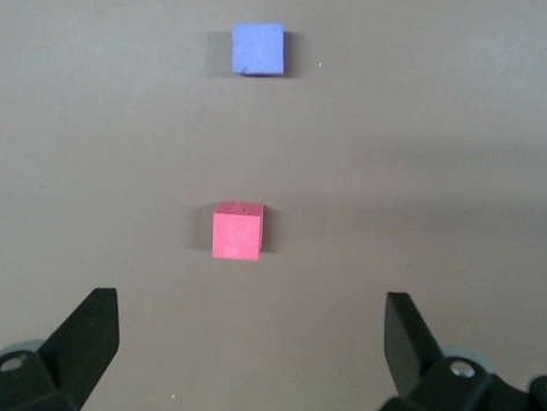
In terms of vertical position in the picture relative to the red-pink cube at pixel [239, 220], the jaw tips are further down.
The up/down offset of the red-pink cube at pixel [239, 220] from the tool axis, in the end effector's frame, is 68 mm down.
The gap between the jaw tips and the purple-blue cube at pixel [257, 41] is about 433 mm.
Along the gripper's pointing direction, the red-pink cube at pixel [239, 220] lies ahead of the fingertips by 409 mm.
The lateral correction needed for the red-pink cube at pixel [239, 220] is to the left.
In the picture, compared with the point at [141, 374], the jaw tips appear higher.
